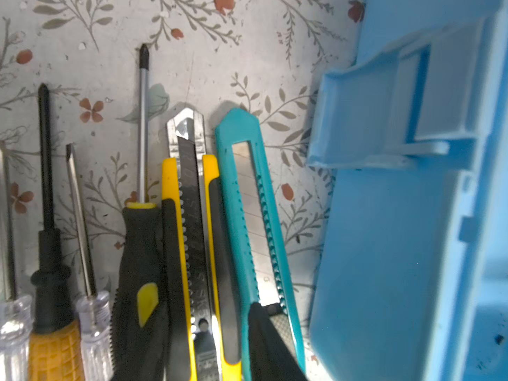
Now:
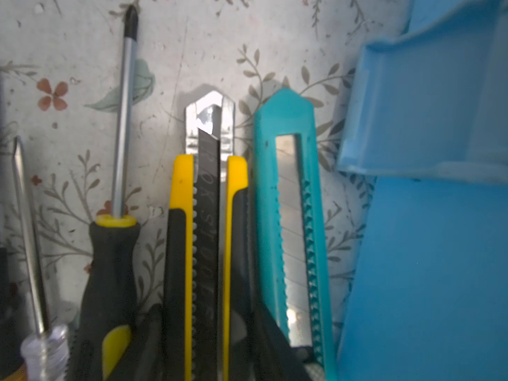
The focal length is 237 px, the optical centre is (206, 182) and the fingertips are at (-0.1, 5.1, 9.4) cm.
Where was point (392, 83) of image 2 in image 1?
[342, 101]
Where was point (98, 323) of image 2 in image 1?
[133, 281]
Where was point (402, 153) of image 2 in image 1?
[348, 150]
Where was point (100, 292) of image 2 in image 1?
[133, 258]
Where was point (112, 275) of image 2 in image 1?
[141, 245]
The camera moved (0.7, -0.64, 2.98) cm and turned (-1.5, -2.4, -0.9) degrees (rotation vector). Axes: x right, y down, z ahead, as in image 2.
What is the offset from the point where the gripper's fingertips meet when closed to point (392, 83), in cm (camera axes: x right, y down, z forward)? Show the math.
Match in image 1: (342, 101)
Lens distortion: small
Corrected for the turn = (342, 101) rotated by (1.5, 2.4, 0.9) degrees = (358, 94)
Shift in x = 358 − 392 = -34 px
Pixels from centre = 358 − 206 = 152 px
Depth = (focal length × move right − pixels from centre × move ahead) / shift = (237 × 0.7 − 152 × 2.98) / (-34) = (165.9 − 452.96) / (-34) = -287.06 / (-34) = 8.4 cm
Right of the camera ≈ 6.7 cm
Down from the camera ≈ -3.3 cm
From the fingertips = (right, down, depth) − fingertips = (6.7, -3.3, 8.4) − (-0.1, 5.1, 9.4) = (6.8, -8.4, -1.0) cm
If I closed now, would that point be between the fingertips? no
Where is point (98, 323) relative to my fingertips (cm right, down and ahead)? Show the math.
Match in image 1: (133, 281)
Lens distortion: small
Corrected for the turn = (133, 281) rotated by (1.5, 2.4, 0.9) degrees = (143, 272)
Shift in y = 272 − 323 = -51 px
Pixels from centre = 272 − 182 = 90 px
Depth = (focal length × move down − pixels from centre × move ahead) / shift = (237 × (-0.64) − 90 × 2.98) / (-51) = (-151.68 − 268.2) / (-51) = -419.88 / (-51) = 8.2 cm
Right of the camera ≈ -3.8 cm
Down from the camera ≈ 4.6 cm
From the fingertips = (right, down, depth) − fingertips = (-3.8, 4.6, 8.2) − (-0.1, 5.1, 9.4) = (-3.7, -0.5, -1.2) cm
If I closed now, would that point be between the fingertips? maybe
